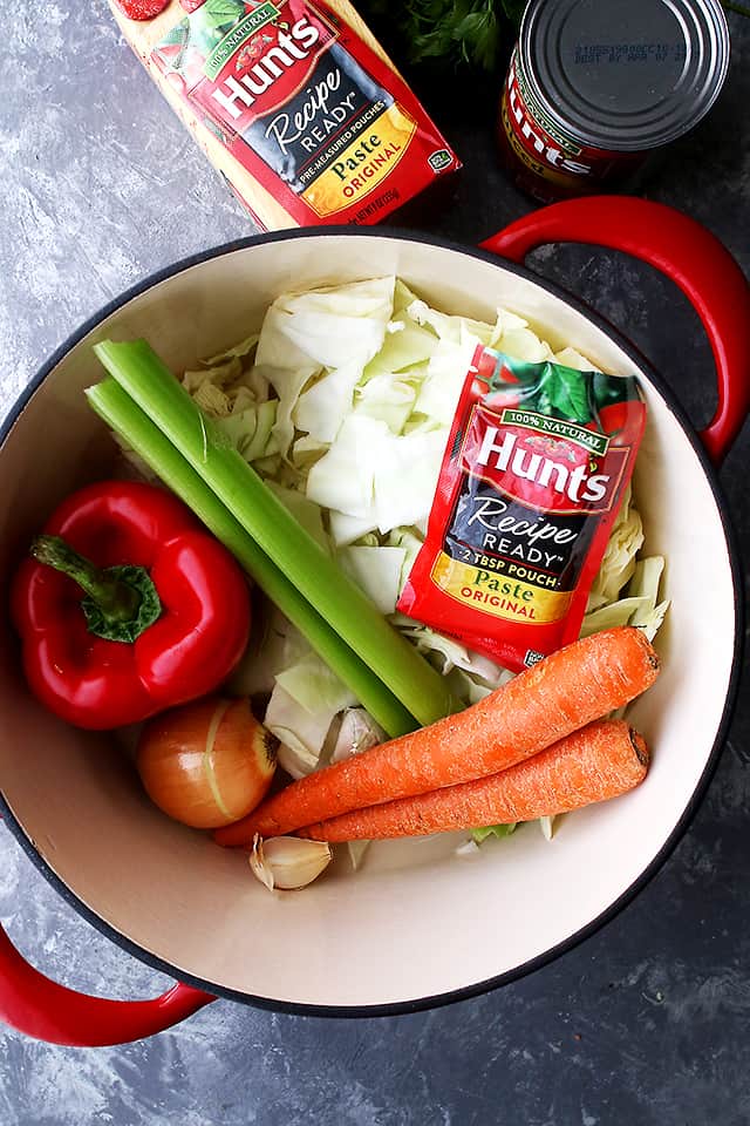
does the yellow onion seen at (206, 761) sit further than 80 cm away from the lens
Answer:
no
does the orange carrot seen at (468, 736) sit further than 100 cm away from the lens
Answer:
no
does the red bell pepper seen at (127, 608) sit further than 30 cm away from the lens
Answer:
yes
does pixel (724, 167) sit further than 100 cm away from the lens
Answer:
no
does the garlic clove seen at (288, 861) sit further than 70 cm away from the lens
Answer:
no
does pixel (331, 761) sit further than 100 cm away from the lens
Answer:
no
